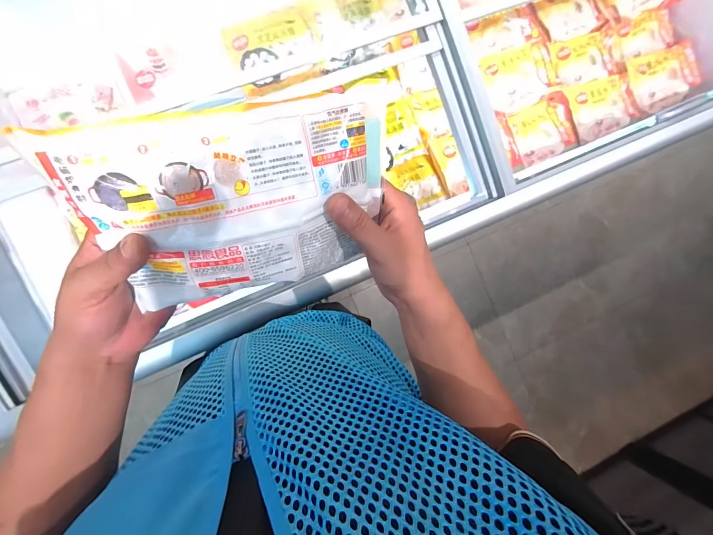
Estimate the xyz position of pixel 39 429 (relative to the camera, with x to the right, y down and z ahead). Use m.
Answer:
(-0.254, 0.129, 0.258)

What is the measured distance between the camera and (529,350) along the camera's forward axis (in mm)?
1544

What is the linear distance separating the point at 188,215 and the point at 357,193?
126 mm

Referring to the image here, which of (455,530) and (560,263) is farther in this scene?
(560,263)

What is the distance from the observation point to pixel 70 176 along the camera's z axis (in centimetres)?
19.5

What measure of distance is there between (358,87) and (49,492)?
1.309ft

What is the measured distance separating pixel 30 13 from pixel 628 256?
2.254 metres

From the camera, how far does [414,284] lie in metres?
0.282

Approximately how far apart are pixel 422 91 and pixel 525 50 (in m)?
0.328

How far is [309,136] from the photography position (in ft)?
0.752

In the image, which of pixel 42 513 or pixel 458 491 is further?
pixel 42 513

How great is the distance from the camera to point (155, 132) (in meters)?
0.203

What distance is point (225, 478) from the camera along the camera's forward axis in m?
0.218

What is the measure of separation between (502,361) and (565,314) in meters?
0.391

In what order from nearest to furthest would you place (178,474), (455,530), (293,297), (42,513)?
(455,530) < (178,474) < (42,513) < (293,297)

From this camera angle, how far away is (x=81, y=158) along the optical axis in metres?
0.191

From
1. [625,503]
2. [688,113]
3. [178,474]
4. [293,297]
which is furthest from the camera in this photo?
[625,503]

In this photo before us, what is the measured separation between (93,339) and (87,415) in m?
0.077

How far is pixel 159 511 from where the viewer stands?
7.92 inches

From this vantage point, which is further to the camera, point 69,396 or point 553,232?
point 553,232

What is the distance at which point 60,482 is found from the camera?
0.860 ft

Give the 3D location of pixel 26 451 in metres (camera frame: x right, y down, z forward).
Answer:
(-0.260, 0.145, 0.254)

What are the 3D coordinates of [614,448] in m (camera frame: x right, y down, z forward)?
(1.242, 0.872, 1.572)
